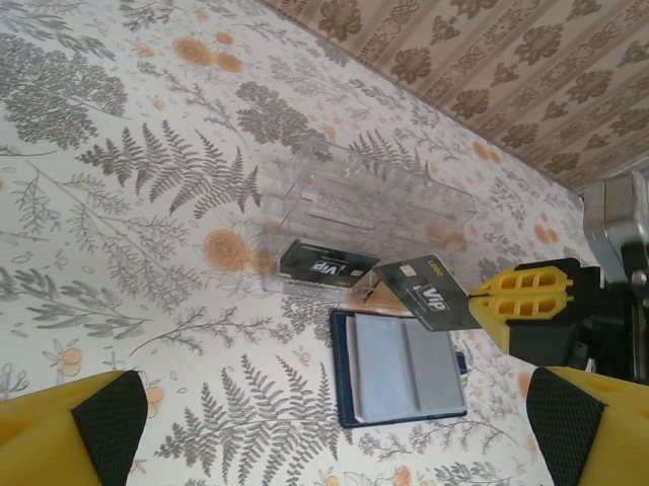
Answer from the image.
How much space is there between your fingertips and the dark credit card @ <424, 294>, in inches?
8.4in

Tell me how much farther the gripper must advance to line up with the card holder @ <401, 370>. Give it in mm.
219mm

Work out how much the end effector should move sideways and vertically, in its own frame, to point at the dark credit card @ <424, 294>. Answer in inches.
2.7in right and 3.6in down

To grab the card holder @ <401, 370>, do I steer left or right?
right

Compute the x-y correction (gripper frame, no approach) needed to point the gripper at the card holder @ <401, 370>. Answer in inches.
2.7in right and 8.0in down

